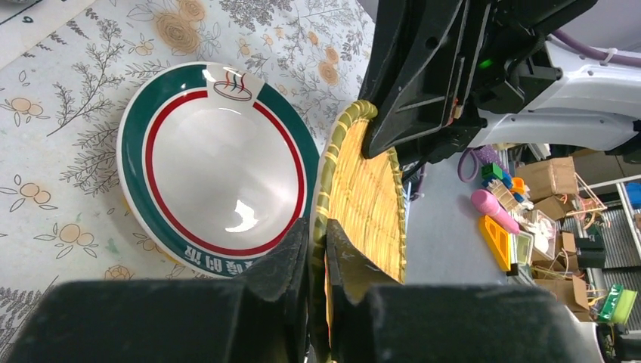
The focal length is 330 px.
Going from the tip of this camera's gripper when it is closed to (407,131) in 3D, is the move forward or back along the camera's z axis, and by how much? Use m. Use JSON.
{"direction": "forward", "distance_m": 0.081}

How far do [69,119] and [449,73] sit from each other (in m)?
0.275

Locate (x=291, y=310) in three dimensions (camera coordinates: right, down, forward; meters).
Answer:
(-0.007, 0.030, 0.076)

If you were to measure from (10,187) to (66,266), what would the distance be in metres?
0.061

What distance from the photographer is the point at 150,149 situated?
0.821ft

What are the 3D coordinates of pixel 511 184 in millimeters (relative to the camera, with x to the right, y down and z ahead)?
(463, -2, 790)

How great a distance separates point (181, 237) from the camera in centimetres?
24.5

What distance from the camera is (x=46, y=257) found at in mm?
208

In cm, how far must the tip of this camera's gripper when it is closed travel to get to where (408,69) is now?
11.7

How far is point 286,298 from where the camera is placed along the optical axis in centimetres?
6.9

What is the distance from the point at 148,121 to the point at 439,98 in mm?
219

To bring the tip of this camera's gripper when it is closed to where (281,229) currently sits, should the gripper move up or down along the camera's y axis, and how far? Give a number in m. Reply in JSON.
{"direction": "down", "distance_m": 0.025}

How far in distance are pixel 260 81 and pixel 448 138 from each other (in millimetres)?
232

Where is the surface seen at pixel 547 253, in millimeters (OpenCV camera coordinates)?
(2065, 629, 2945)

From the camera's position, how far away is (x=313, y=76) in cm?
45.4

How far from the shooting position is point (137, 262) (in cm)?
24.3

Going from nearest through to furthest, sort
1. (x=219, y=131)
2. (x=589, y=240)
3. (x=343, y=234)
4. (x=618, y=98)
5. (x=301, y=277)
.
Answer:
(x=301, y=277) → (x=343, y=234) → (x=219, y=131) → (x=618, y=98) → (x=589, y=240)

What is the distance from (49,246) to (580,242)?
14.019ft

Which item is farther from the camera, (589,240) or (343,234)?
(589,240)

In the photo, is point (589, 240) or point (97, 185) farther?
point (589, 240)

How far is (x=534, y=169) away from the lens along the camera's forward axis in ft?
9.758

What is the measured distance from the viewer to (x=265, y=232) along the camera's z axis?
1.006 feet

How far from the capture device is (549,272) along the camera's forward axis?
9.503 feet

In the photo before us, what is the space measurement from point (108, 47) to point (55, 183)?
12.6 cm

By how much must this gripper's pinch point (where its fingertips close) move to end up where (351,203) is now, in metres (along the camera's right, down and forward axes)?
(0.019, -0.008, 0.045)

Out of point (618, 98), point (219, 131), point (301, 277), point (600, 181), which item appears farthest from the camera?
point (600, 181)
